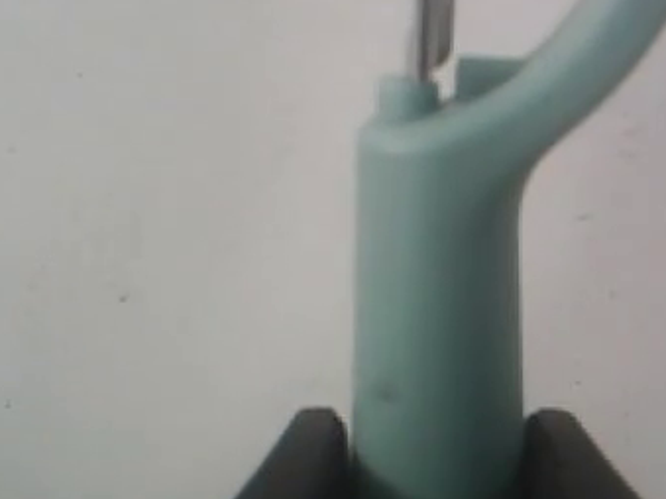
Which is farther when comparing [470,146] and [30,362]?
[30,362]

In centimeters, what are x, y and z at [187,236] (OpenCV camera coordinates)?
(-2.5, -0.2, 16.9)

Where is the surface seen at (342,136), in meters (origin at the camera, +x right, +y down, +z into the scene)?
(0.002, -0.018, 0.158)

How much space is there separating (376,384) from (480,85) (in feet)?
0.117

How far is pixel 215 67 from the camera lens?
155 millimetres

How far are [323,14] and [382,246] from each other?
55 mm

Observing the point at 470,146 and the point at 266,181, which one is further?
the point at 266,181

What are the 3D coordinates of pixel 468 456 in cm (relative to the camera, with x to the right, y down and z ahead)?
(1.5, 2.3, 10.9)

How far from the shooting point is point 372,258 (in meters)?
0.110

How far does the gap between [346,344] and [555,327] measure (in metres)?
0.037

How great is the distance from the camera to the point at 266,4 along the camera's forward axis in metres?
0.150

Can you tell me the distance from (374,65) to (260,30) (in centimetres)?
1.8

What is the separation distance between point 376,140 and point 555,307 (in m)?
0.070

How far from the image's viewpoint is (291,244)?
0.548ft

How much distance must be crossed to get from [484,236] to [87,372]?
0.100 meters

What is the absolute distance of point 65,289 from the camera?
0.175 meters

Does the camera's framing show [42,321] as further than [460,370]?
Yes

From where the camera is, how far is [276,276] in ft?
0.557

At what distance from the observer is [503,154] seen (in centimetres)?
10.5

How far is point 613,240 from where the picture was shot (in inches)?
6.25

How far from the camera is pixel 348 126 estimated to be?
0.157 meters

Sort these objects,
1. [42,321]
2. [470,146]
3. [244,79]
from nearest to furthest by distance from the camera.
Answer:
1. [470,146]
2. [244,79]
3. [42,321]

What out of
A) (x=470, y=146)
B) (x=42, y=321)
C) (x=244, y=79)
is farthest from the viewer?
(x=42, y=321)
